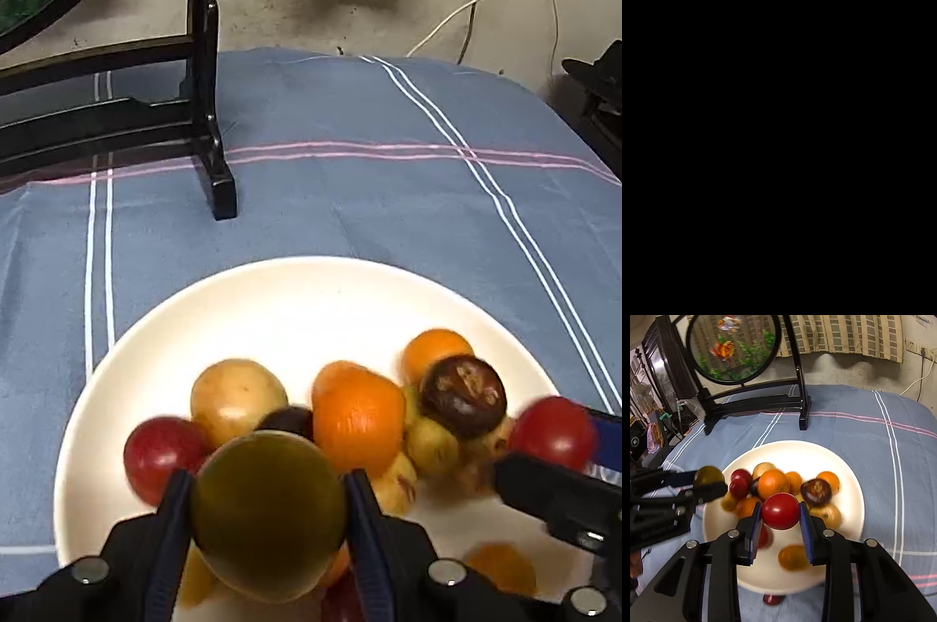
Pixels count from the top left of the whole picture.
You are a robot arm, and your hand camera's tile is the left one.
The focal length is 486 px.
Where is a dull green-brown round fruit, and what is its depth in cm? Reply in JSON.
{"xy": [270, 514], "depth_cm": 9.7}
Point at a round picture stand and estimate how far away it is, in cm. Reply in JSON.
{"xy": [14, 123], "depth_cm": 28.9}
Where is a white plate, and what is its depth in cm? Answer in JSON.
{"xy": [108, 408], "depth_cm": 21.3}
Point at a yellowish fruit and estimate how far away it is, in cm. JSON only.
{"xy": [237, 399], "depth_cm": 21.0}
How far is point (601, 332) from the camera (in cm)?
28.6
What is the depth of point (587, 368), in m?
0.271
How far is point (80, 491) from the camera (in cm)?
18.9
